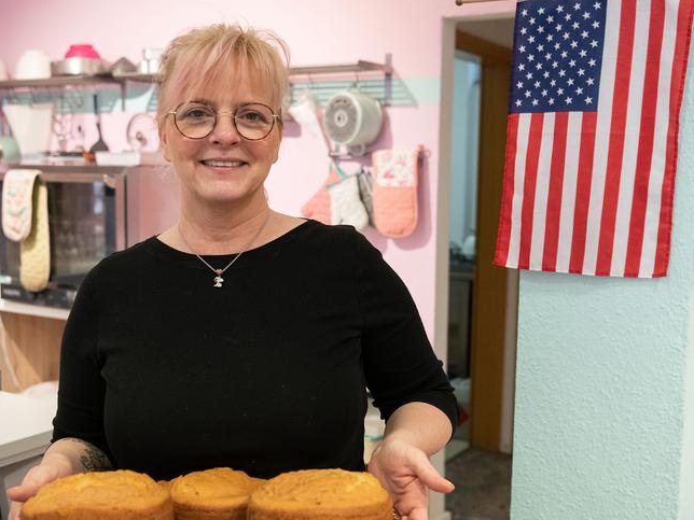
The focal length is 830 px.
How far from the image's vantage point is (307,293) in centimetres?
129

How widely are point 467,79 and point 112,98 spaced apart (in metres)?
2.47

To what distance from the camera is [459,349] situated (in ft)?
17.1

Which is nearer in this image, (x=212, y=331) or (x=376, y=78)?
(x=212, y=331)

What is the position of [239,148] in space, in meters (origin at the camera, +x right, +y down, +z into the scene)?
(-0.16, -0.17, 1.24)

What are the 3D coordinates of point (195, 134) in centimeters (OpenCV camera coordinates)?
(-22, -19, 124)

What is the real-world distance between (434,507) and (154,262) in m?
2.60

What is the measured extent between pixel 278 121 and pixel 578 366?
992mm

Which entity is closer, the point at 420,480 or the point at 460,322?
the point at 420,480

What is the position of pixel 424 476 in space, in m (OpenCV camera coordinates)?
(0.11, 0.30, 1.15)

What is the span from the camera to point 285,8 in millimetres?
3750

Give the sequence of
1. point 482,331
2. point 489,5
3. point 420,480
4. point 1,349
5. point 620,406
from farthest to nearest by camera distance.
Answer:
point 482,331 → point 1,349 → point 489,5 → point 620,406 → point 420,480

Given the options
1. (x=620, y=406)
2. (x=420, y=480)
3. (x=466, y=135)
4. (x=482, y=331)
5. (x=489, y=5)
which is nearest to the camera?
(x=420, y=480)

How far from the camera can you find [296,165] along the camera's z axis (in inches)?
148

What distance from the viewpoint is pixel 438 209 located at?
3.42m

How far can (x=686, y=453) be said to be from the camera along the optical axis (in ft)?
5.91

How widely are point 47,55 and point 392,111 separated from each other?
224 centimetres

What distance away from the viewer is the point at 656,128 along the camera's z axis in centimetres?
174

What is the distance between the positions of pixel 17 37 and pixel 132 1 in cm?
95

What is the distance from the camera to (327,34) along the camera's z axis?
3.63m

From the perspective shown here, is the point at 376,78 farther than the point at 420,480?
Yes

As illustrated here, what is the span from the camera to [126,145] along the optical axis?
4.42 meters

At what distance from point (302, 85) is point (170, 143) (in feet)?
8.34
